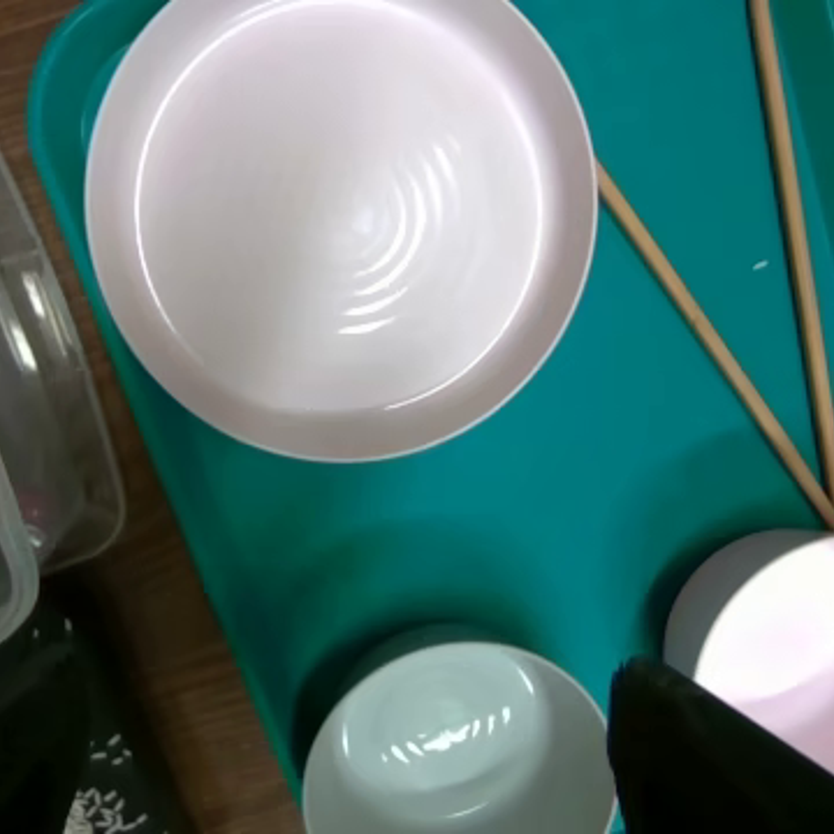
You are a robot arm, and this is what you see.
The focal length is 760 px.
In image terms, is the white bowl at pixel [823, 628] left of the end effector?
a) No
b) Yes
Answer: a
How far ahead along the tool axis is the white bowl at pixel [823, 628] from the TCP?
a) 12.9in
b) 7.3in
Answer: b
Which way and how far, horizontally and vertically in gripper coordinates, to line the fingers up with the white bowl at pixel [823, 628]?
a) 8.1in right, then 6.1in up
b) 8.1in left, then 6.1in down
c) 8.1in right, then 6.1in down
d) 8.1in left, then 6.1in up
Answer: c
